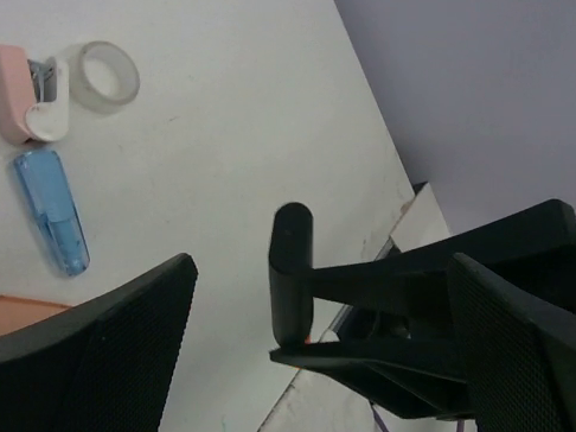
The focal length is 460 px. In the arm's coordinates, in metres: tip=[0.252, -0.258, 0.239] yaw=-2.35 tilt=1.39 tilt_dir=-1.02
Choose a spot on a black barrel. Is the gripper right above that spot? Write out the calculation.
Black barrel: pixel (289, 273)
Going straight down, the gripper lands at: (12, 342)
Gap right in the image: about 0.024 m
Gap up in the image: about 0.014 m
Image right, in the arm's axes = (cos(yaw), sin(yaw)) = (cos(-2.35), sin(-2.35)) = (-0.703, -0.711)
Image up, in the arm's axes = (-sin(yaw), cos(yaw)) = (0.711, -0.703)
Move = gap right * image right + gap up * image up = 0.024 * (-0.703, -0.711) + 0.014 * (0.711, -0.703) = (-0.007, -0.027) m
New position = tip + move = (0.252, -0.258) + (-0.007, -0.027) = (0.245, -0.285) m
Distance to move = sqrt((-0.007)^2 + (-0.027)^2) = 0.028 m
Lined up (within 0.02 m)? 0.028 >= 0.02, so no
